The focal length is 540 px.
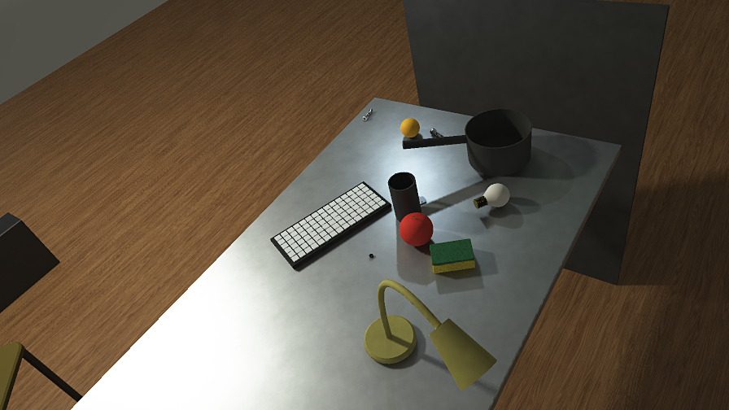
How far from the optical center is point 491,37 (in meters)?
1.709

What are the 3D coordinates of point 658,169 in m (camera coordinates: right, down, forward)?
(1.393, -0.168, 2.549)

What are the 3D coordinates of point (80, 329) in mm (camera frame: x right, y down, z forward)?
(-1360, 599, 2581)

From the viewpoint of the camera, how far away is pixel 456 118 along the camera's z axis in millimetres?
1624

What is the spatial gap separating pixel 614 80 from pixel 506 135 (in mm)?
383

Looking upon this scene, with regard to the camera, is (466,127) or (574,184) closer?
(574,184)

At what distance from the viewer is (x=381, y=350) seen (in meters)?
1.090

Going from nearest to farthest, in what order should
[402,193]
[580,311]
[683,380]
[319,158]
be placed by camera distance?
[402,193]
[319,158]
[683,380]
[580,311]

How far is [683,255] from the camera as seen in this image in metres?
2.189

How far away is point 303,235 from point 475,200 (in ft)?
1.440

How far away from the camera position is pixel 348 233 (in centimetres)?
136.3

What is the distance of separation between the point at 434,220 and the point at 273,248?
41.9 centimetres

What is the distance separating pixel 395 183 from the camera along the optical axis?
133.6cm

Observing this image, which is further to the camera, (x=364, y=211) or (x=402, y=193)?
(x=364, y=211)

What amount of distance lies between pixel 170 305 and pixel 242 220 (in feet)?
1.911

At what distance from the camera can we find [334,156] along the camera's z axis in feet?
5.293

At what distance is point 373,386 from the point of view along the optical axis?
1.056 meters
